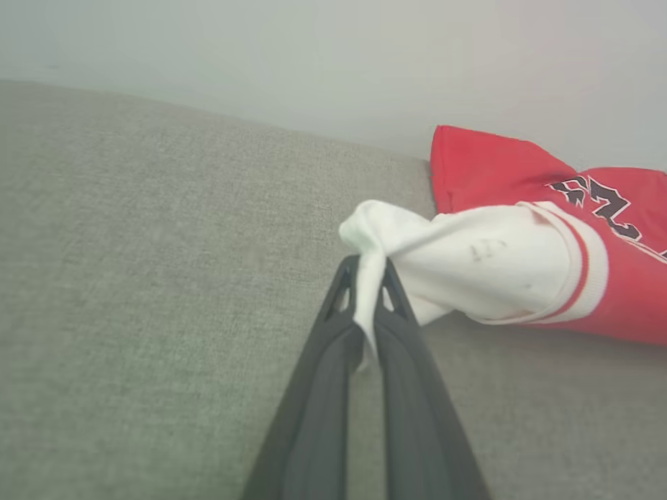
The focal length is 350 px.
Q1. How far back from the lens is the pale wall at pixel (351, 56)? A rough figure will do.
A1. 16 in

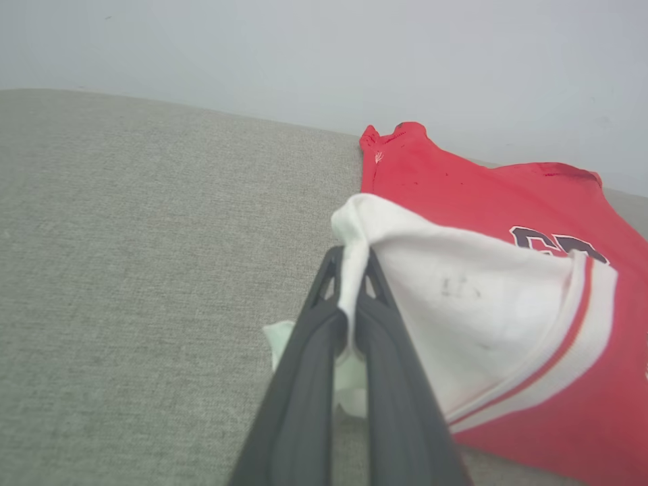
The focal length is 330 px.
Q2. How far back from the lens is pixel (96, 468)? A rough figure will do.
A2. 5 in

